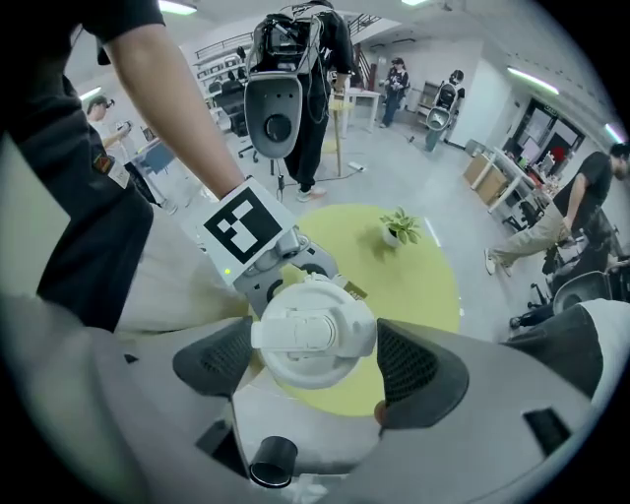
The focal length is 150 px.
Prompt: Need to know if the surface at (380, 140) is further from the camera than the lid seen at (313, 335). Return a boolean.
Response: true

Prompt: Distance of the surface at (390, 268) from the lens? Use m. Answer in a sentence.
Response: The surface at (390, 268) sits 0.328 metres from the camera.

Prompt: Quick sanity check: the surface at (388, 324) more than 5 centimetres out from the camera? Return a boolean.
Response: true

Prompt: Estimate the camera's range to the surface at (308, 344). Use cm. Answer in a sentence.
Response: The distance from the camera to the surface at (308, 344) is 9.8 centimetres.

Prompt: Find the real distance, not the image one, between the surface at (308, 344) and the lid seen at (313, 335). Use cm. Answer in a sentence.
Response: The estimated distance from the lid seen at (313, 335) to the surface at (308, 344) is 0.8 centimetres.

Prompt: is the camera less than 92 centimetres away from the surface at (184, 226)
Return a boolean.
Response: false

